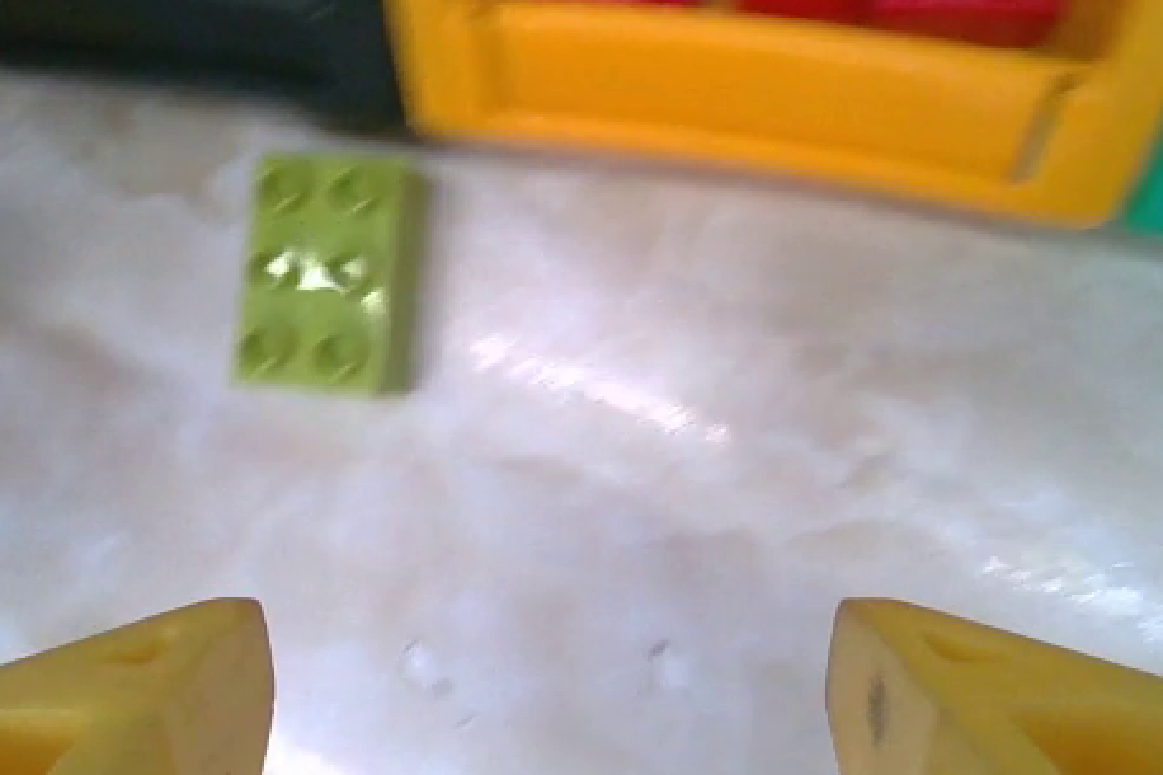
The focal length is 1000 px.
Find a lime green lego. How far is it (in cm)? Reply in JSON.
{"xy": [331, 273], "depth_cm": 19.9}
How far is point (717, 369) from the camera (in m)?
0.20
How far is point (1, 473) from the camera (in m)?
0.23
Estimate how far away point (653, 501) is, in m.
0.20
